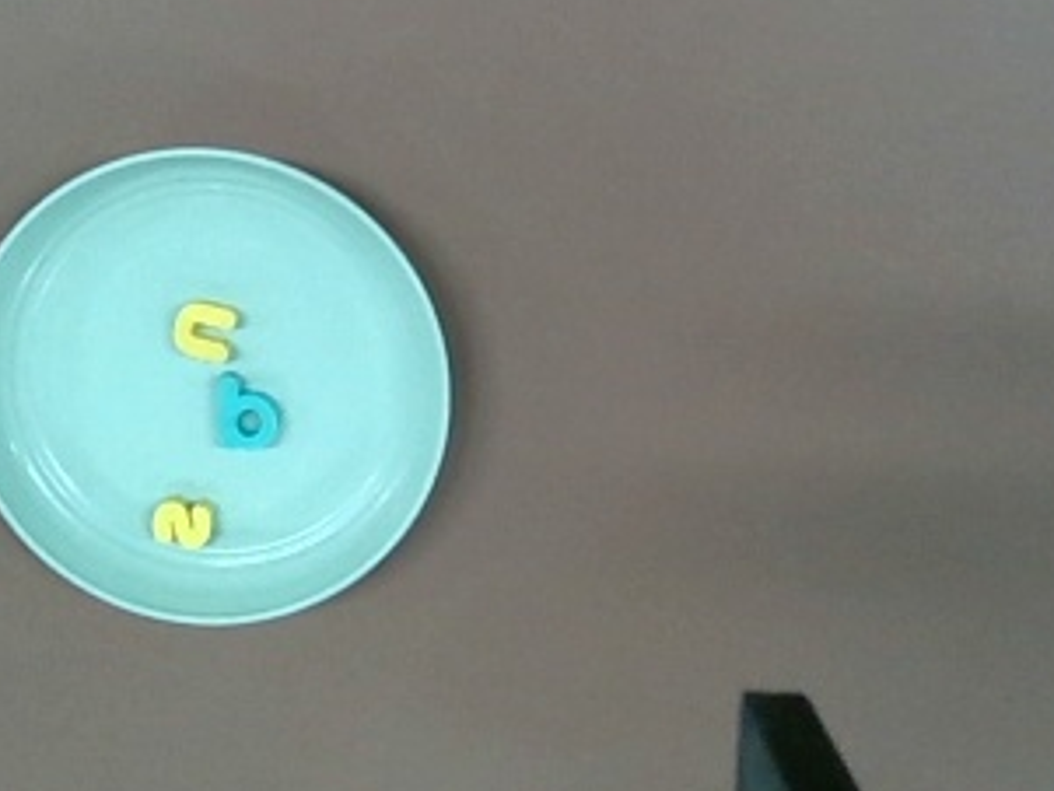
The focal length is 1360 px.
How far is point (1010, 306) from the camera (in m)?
0.556
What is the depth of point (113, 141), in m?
0.554
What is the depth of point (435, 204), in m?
0.555
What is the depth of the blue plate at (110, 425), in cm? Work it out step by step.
Actual size ≈ 19.8 cm
Edges: (204, 152), (204, 621)
Apparent size = 621 − 152 = 469 px
Depth = focal length × actual size / apparent size = 1360 × 19.8 / 469 = 57.4 cm
